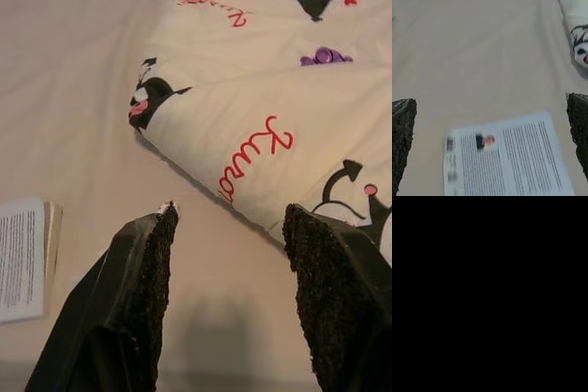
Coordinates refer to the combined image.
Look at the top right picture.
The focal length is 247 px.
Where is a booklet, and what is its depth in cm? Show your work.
Pixel: (507, 160)
Edge pixels: (443, 172), (561, 156)
Size in pixels = √((561 − 443)² + (172 − 156)²) = 119 px
Actual size ≈ 19.2 cm
Depth = focal length × actual size ÷ size in pixels = 247 × 19.2 ÷ 119 = 39.9 cm
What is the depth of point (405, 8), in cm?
81.1
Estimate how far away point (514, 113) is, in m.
0.483
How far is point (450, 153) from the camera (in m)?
0.430
